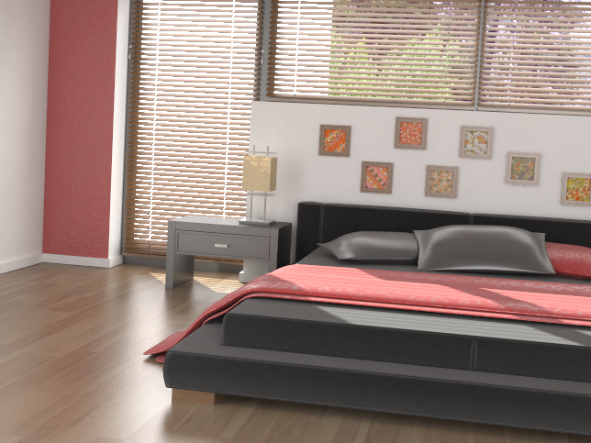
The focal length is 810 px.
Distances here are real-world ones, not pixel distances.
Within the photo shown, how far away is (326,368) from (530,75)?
10.4 feet

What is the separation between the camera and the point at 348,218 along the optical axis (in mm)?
5067

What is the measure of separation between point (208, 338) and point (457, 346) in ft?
3.09

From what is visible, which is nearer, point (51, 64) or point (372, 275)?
point (372, 275)

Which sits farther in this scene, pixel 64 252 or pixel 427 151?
pixel 64 252

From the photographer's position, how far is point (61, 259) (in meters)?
5.77

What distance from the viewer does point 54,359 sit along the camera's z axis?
135 inches

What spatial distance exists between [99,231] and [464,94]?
105 inches

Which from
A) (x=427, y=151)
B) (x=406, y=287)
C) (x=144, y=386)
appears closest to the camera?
(x=144, y=386)

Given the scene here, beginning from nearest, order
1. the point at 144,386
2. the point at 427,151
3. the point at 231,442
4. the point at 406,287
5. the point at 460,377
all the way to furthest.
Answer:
1. the point at 231,442
2. the point at 460,377
3. the point at 144,386
4. the point at 406,287
5. the point at 427,151

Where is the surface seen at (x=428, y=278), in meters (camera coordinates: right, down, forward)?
(0.63, 0.27, 3.88)

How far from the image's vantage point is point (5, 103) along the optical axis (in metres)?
5.19

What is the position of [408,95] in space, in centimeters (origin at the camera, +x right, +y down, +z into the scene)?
(75, -84, 538)

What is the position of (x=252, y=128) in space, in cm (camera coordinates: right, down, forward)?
(-28, -61, 533)

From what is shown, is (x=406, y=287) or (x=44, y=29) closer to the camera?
(x=406, y=287)

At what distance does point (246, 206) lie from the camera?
17.7ft

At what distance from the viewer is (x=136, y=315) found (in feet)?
14.1

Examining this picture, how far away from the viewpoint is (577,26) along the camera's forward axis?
5.13 meters

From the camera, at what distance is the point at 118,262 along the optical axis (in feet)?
19.2

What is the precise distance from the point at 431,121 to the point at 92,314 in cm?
236

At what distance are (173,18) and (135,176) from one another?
115cm

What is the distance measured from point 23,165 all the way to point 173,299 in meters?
1.56

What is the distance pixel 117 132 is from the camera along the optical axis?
18.7ft
